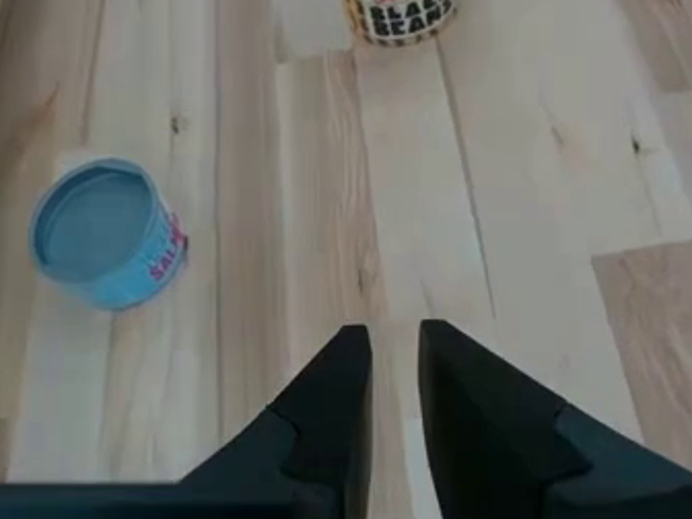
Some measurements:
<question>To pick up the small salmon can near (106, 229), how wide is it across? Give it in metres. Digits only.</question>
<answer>0.060</answer>
